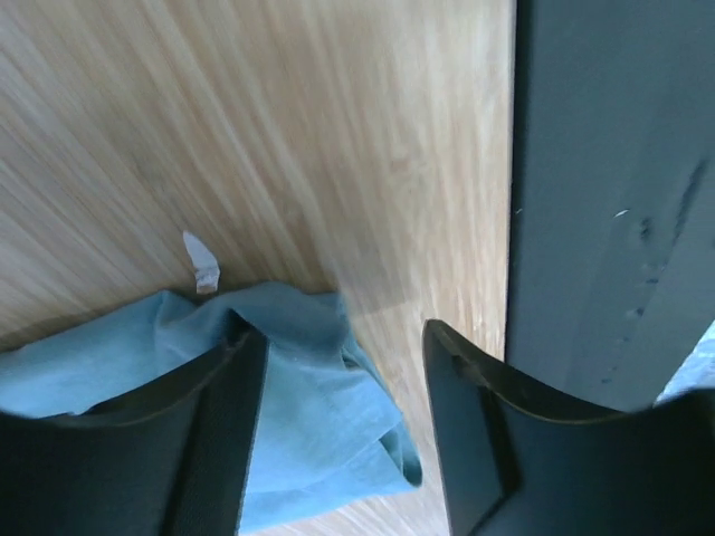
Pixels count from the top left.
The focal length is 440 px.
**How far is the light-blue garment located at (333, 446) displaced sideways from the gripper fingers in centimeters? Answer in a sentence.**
Compared with the fingertips, the light-blue garment located at (333, 446) sits off to the side by 0.8 cm to the left.

